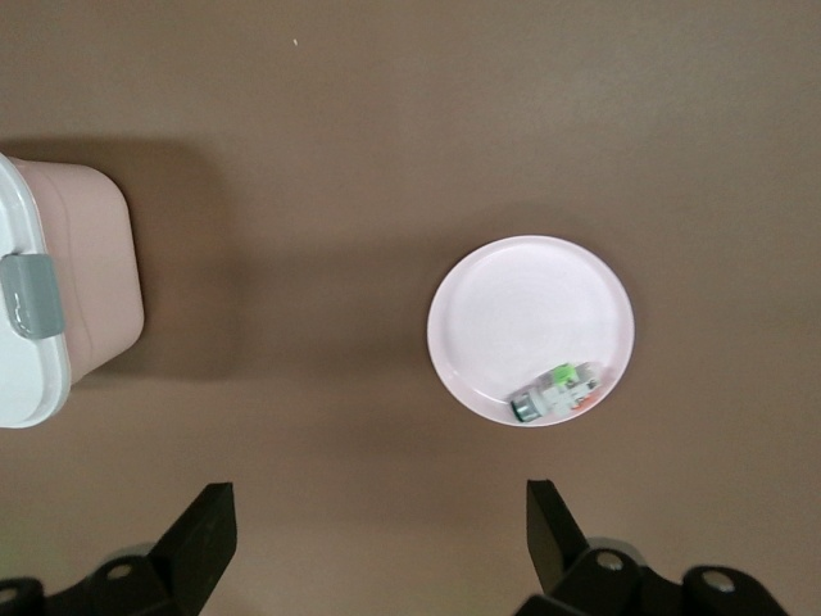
The pink plate at 513,308 is approximately 18.7 centimeters in width.
The Euclidean distance from the box at 53,322 to the pink plate at 513,308 measures 38.5 centimeters.
